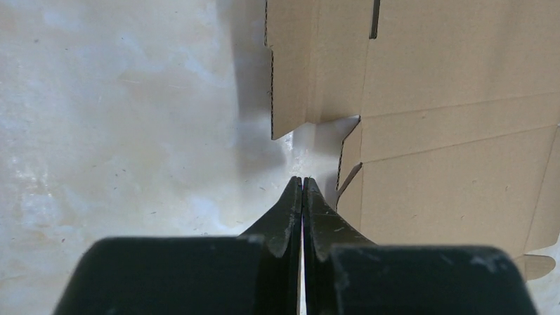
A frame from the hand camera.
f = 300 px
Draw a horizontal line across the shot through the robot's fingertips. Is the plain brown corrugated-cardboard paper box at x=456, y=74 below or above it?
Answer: above
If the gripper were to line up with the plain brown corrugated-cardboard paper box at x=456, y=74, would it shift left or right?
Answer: right
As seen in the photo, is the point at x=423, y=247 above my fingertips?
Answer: no
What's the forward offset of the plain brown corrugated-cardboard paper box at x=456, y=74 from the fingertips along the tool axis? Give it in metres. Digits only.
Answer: 0.072
